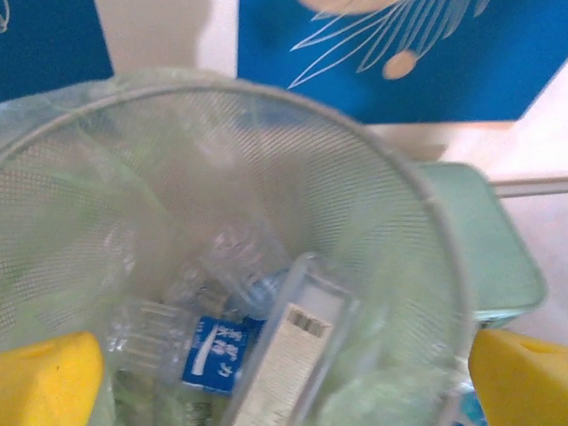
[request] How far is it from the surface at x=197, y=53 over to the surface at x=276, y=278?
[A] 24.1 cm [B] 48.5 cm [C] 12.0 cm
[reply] A
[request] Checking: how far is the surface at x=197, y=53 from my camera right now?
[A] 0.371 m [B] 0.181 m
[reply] A
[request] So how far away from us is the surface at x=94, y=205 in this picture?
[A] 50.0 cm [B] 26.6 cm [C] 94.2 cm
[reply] B
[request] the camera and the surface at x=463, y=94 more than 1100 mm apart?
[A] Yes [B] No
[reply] B
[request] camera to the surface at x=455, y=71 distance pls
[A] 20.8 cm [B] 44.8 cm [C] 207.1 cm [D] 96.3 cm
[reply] B
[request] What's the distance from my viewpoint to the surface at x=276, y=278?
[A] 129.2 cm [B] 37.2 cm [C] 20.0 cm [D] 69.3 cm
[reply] B
